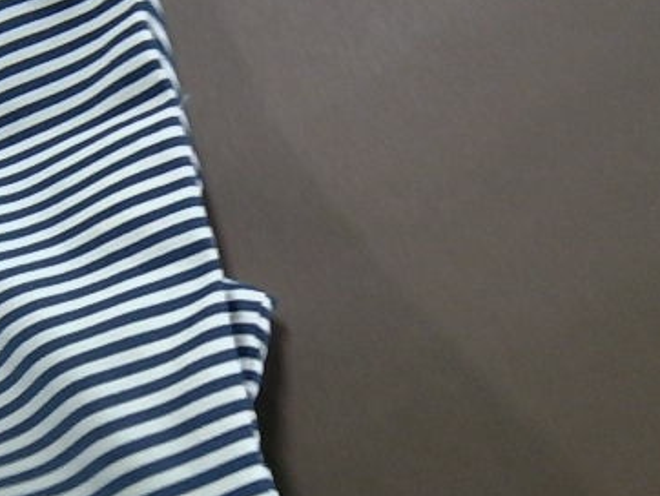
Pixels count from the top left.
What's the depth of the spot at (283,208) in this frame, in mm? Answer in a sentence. The distance between the lens and the spot at (283,208) is 233mm.
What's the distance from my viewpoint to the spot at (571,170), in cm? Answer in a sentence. The distance from the camera to the spot at (571,170) is 22.5cm.
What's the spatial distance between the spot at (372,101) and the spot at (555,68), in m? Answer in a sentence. Going straight from the spot at (372,101) to the spot at (555,68) covers 0.048m.
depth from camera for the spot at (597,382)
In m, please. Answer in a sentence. Measured from the camera, the spot at (597,382) is 0.215m away.
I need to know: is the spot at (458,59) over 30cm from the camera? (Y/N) N
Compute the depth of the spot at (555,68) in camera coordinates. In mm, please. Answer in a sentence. The depth of the spot at (555,68) is 230mm.
